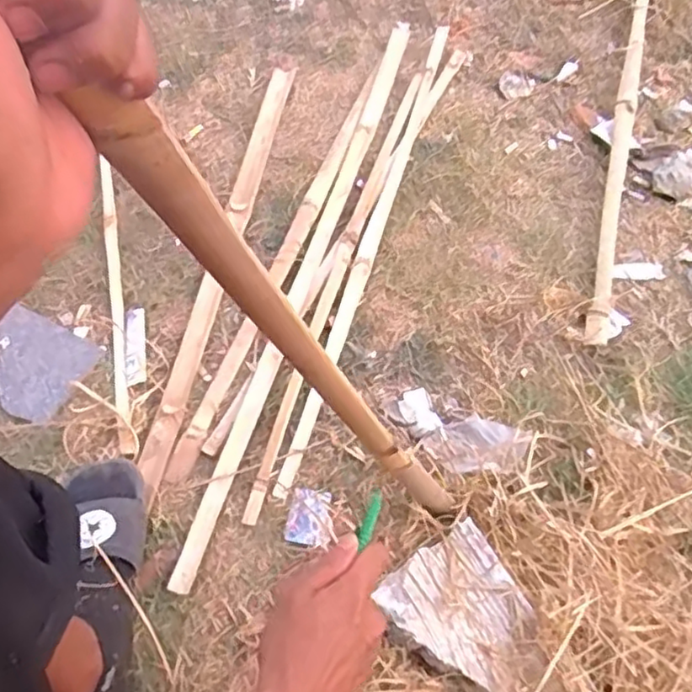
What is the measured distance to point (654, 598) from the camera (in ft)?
2.072

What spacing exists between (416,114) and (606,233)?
0.346 metres

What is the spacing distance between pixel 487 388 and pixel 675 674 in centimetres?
35.0

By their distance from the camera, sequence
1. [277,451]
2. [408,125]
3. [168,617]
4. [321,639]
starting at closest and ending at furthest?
[321,639]
[168,617]
[277,451]
[408,125]

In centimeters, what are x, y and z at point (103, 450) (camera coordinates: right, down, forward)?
(-29.0, 12.5, 77.6)

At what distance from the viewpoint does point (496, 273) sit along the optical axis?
88.5cm

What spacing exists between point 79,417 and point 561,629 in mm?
579

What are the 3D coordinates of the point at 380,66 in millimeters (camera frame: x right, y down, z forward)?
(56, -459, 1070)

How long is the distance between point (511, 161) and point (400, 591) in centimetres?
65.7

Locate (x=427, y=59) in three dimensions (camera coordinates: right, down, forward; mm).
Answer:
(132, -467, 1061)

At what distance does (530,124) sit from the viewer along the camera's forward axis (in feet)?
3.374

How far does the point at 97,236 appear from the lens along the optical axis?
3.101 feet

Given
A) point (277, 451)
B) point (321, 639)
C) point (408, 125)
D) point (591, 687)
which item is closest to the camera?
point (321, 639)

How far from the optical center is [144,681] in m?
0.638

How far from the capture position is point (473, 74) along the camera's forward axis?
1.069m

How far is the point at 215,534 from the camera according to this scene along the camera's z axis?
0.714 metres

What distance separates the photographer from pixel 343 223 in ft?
2.999

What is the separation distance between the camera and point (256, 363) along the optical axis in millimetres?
826

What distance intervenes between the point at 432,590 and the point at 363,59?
85.6 cm

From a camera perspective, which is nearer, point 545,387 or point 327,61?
point 545,387

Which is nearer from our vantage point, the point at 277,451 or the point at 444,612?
the point at 444,612

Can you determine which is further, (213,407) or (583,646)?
(213,407)

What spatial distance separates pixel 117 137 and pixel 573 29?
1.123 metres
